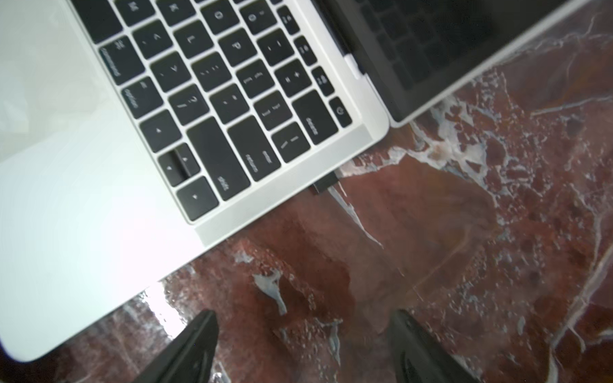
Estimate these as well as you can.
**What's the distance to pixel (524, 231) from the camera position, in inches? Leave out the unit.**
5.9

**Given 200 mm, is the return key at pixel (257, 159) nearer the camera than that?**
Yep.

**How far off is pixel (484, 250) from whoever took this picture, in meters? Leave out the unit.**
0.145

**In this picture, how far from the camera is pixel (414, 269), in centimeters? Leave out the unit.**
13.8

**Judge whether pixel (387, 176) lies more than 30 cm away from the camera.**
Nope.

